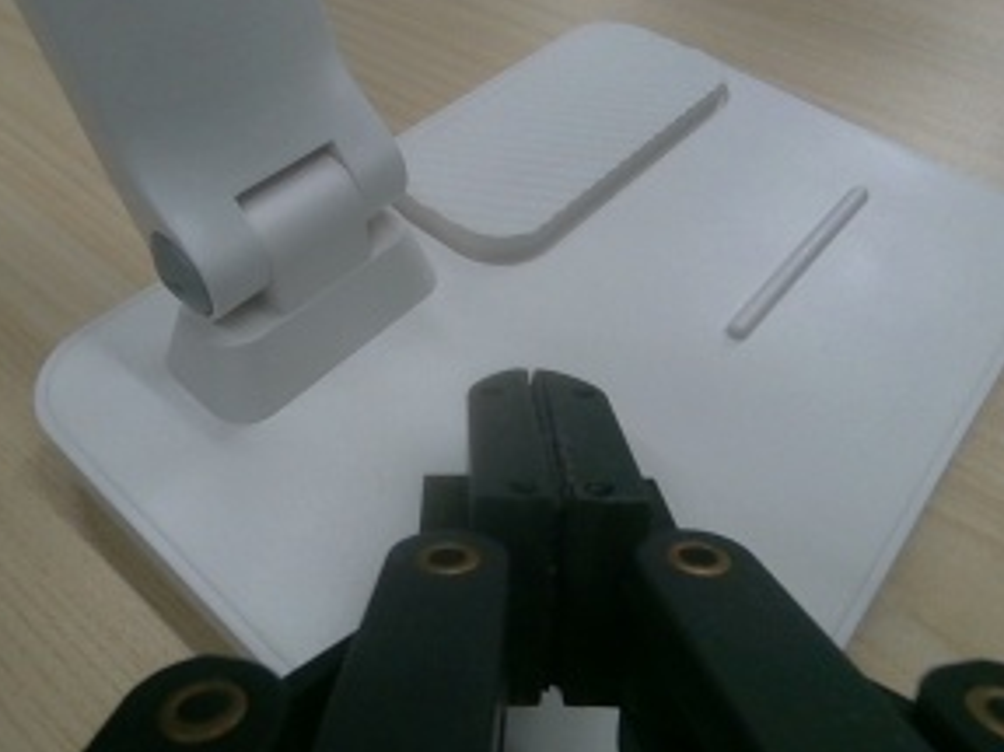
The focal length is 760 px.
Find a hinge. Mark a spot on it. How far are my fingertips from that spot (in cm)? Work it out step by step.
Where the fingertips would meet: pixel (520, 447), depth ~ 11.2 cm
Hinge: pixel (271, 239), depth ~ 10.8 cm
Ahead = object depth - fingertip depth = 10.8 - 11.2 = -0.4 cm
Right of the fingertips ~ -3.6 cm
Down from the fingertips ~ -3.0 cm
Straight-line distance = sqrt(ahead**2 + right**2 + down**2) = sqrt((-0.4)**2 + (-3.6)**2 + (-3.0)**2) = 4.7 cm
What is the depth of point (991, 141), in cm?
20.1
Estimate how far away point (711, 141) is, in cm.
16.4
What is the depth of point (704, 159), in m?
0.161
